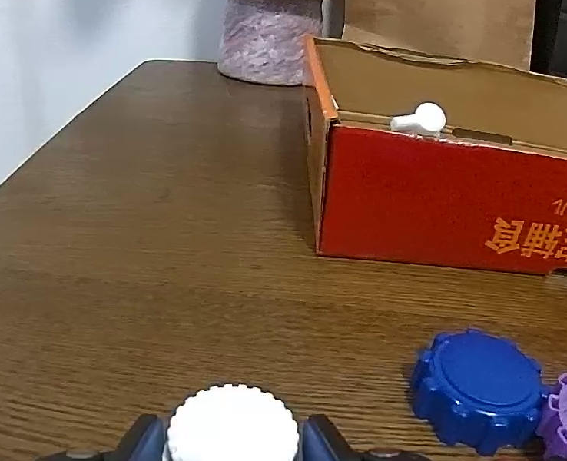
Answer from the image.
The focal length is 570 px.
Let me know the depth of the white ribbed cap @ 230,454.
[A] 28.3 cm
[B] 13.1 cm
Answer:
B
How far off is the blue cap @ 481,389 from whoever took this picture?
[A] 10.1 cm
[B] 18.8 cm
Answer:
B
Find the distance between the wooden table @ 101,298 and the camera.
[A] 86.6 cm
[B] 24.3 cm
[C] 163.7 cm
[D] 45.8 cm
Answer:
B
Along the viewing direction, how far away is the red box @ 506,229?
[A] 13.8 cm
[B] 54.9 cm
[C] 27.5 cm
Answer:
C
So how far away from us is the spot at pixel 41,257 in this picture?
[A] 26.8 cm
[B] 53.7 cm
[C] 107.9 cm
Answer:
A
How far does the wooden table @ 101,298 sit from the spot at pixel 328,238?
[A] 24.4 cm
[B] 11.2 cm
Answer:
B
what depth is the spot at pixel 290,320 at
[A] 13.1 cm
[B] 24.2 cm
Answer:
B
